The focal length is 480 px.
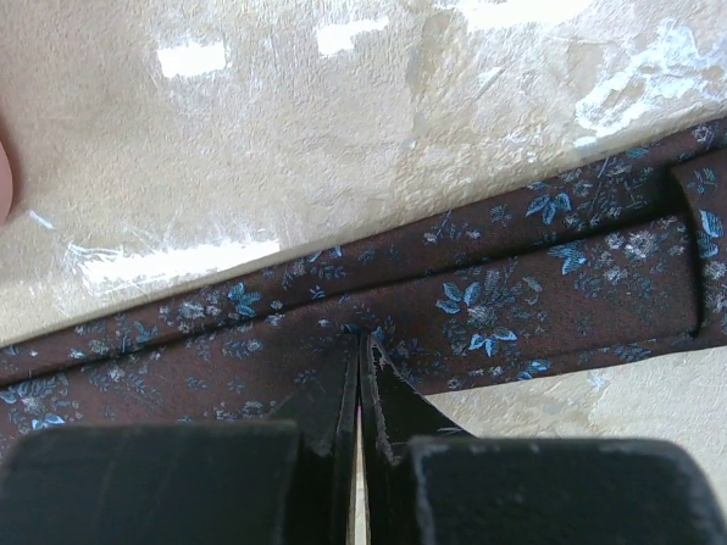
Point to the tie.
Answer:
[512, 293]

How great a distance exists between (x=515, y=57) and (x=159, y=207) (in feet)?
0.349

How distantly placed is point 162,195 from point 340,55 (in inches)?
2.55

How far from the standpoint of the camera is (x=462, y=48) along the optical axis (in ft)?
0.393

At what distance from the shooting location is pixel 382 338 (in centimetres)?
14.4

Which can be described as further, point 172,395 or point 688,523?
point 172,395

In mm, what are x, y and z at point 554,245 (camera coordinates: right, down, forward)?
(53, -7, 132)

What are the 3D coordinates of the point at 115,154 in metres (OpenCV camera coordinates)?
(-0.071, -0.034, 0.137)

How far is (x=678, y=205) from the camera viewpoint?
12.5 centimetres

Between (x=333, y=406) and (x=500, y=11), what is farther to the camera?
(x=500, y=11)

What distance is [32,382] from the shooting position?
162 millimetres

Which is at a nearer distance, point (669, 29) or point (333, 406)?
point (333, 406)

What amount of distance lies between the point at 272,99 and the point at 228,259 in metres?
0.049

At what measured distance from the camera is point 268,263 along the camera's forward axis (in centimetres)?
14.7

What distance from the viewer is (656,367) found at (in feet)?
0.495

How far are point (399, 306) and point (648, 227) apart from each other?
69mm

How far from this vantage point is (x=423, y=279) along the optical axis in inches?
5.38

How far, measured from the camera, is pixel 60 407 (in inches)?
6.40
